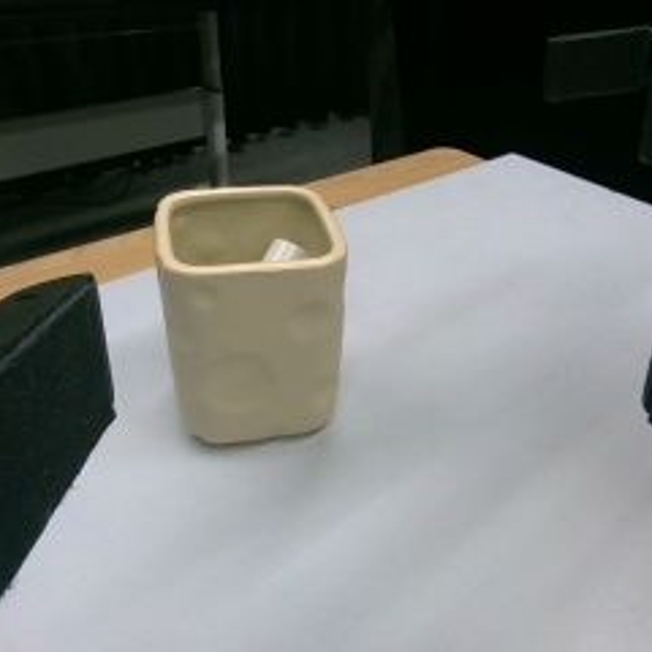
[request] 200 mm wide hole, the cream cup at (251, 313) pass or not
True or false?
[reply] True
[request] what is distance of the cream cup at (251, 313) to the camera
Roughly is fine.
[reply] Approximately 25 cm.
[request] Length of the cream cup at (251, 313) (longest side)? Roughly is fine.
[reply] Roughly 13 cm at its longest.
